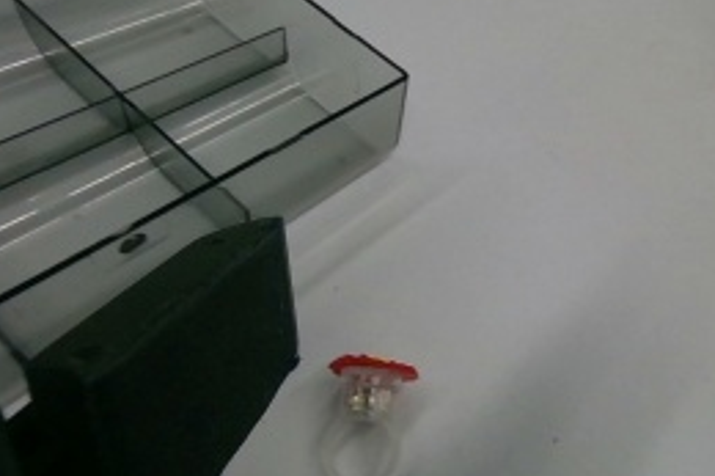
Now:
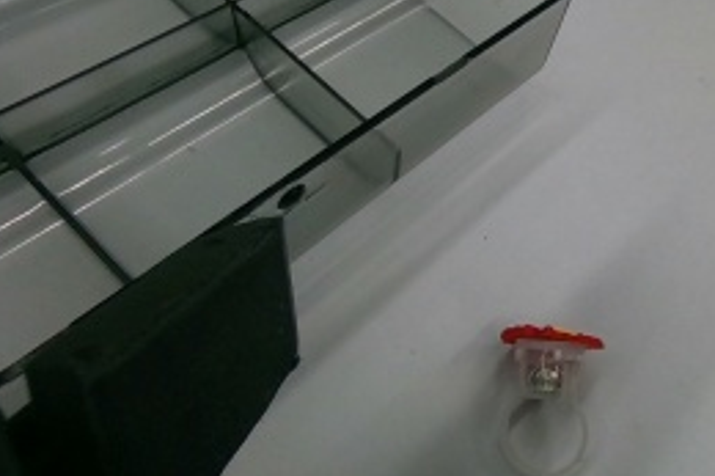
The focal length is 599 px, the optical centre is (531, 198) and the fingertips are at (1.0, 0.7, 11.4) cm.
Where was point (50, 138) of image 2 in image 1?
out of view
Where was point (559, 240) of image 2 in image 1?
[403, 289]
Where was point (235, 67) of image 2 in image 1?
[125, 148]
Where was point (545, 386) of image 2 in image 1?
[358, 407]
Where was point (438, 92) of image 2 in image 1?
[287, 157]
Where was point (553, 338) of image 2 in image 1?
[370, 365]
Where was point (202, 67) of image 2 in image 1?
[93, 147]
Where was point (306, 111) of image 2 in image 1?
[182, 182]
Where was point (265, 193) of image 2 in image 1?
[105, 241]
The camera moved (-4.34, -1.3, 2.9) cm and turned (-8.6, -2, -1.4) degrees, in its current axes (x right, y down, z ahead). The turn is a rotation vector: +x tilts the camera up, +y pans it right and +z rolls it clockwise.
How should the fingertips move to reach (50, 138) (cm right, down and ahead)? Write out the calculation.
In image 1: out of view, so can't triangulate
Estimated depth ≈ 14.0 cm
Right of the camera ≈ -11.4 cm
Down from the camera ≈ -1.4 cm
From the fingertips = (right, down, depth) − fingertips = (-11.4, -1.4, 14.0) − (1.0, 0.7, 11.4) = (-12.4, -2.1, 2.6) cm
Between the fingers? no
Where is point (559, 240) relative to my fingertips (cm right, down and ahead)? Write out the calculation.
In image 1: (403, 289)
Lens distortion: small
Without the rotation = (403, 289) rotated by (8.6, 2, 1.4) degrees = (425, 195)
Parallax in x = 425 − 559 = -134 px
Pixels from centre = 425 − 531 = -106 px
Depth = (focal length × move right − pixels from centre × move ahead) ÷ parallax = (599 × (-4.34) − (-106) × 2.9) ÷ (-134) = (-2599.66 − (-307.4)) ÷ (-134) = -2292.26 ÷ (-134) = 17.1 cm
Right of the camera = (x − centre x) × depth ÷ focal length = (559 − 531) × 17.1 ÷ 599 = 0.8 cm
Down from the camera = (y − centre y) × depth ÷ focal length = (240 − 198) × 17.1 ÷ 599 = 1.2 cm
From the fingertips = (right, down, depth) − fingertips = (0.8, 1.2, 17.1) − (1.0, 0.7, 11.4) = (-0.2, 0.5, 5.7) cm
Between the fingers? no
